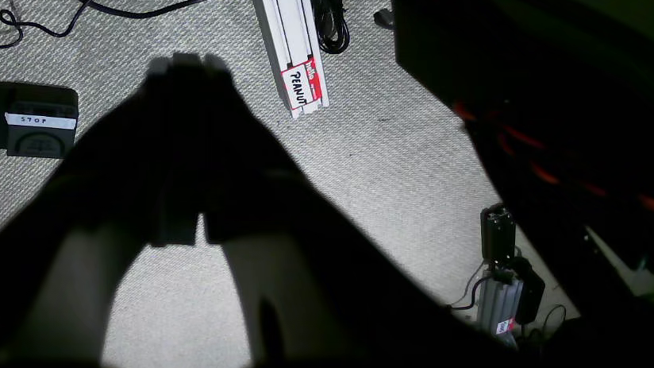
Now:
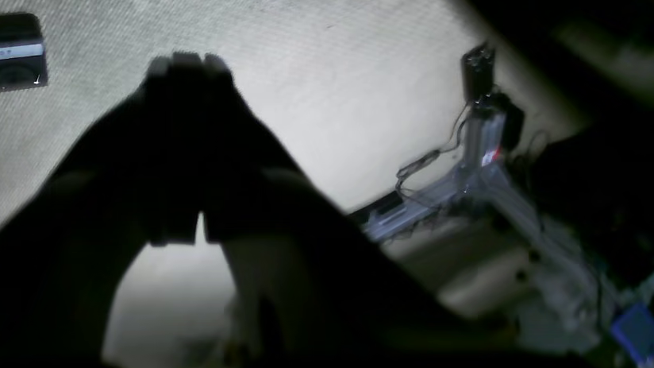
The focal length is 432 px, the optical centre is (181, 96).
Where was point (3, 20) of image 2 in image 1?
[46, 90]
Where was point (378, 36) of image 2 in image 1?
[399, 173]
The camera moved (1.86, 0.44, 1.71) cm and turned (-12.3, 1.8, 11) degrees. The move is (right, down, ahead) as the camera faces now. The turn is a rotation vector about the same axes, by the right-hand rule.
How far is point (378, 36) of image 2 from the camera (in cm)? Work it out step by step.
Match in image 1: (399, 173)
Lens distortion: small
Corrected for the turn = (399, 173) rotated by (12.3, -1.8, -11) degrees = (383, 39)
Parallax in x = 383 - 378 = 5 px, too small to triangulate
Depth ≈ 86.5 cm
